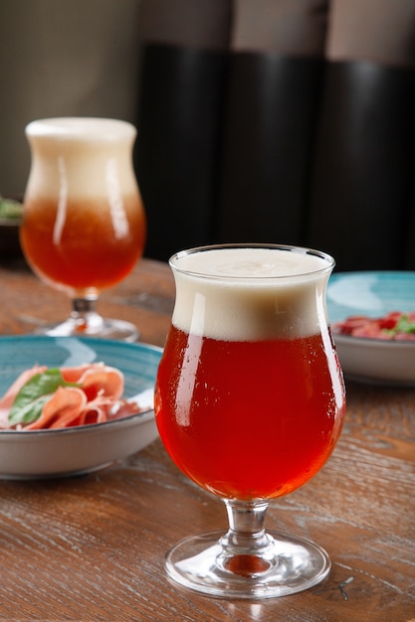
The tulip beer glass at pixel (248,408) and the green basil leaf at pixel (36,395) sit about 0.177 meters from each other.
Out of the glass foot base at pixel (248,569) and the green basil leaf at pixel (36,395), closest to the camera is the glass foot base.
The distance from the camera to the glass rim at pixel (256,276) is 0.677 meters.
